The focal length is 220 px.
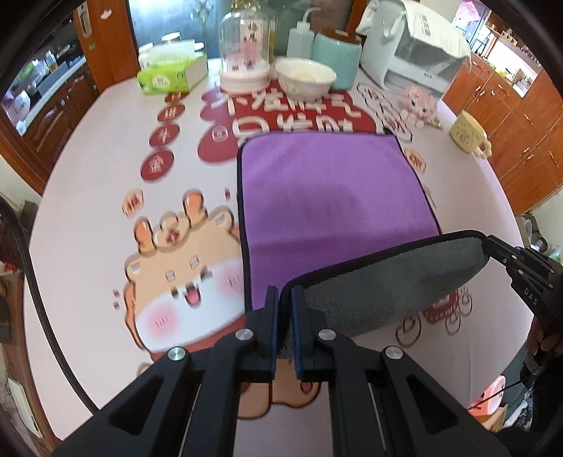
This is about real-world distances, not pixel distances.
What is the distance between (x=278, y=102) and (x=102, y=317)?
1.437 ft

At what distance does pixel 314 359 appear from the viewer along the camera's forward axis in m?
0.068

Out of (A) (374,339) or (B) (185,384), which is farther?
(A) (374,339)

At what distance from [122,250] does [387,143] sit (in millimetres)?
443

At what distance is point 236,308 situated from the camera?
0.695ft

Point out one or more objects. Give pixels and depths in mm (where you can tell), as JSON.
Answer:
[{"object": "white appliance", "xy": [411, 46]}, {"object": "white bowl", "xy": [305, 75], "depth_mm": 328}, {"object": "teal canister", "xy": [335, 58], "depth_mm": 309}, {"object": "purple towel", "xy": [327, 183], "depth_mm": 275}, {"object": "green tissue box", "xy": [169, 75], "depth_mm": 298}, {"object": "glass dome", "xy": [244, 46]}]

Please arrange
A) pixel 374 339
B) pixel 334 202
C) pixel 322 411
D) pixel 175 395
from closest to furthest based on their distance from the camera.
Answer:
pixel 175 395 → pixel 322 411 → pixel 374 339 → pixel 334 202

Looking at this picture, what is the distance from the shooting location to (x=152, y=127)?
30.0 centimetres

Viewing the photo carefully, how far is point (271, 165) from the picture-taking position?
277 mm

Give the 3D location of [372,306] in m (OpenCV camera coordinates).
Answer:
(0.063, 0.047, 0.134)

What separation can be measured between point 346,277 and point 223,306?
0.439 ft

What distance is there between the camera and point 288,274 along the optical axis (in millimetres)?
226

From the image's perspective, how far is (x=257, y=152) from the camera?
0.284 meters

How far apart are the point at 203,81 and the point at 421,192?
49.2cm

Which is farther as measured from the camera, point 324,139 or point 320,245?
point 324,139

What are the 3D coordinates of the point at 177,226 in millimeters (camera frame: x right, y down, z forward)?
(-122, -14, 238)

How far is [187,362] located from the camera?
0.199ft

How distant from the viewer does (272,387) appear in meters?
0.184
